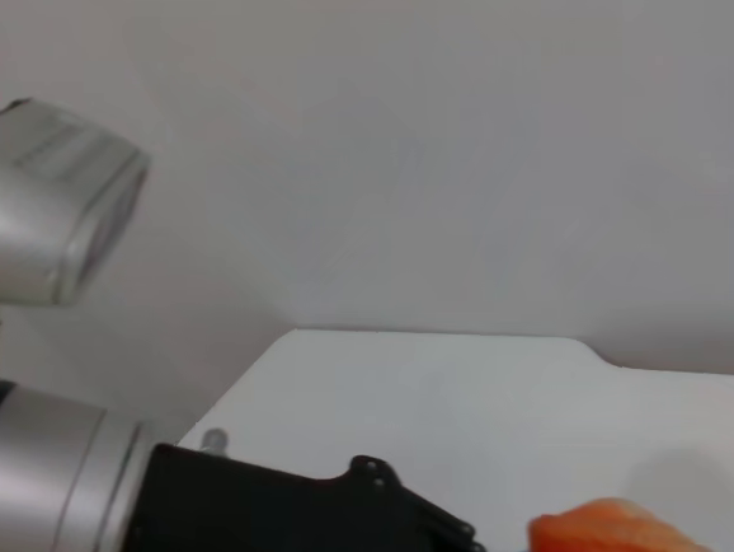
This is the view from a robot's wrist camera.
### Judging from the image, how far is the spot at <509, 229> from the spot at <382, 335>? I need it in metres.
0.217 meters

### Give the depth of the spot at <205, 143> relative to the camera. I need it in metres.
0.626 meters

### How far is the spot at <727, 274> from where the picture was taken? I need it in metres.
0.433 meters

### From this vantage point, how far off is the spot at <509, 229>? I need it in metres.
0.506 meters

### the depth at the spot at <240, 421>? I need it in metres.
0.718 meters

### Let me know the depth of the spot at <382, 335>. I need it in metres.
0.689 meters

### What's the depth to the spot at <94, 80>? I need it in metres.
0.649 meters

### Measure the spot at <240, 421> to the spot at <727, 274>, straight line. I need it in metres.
0.450 meters

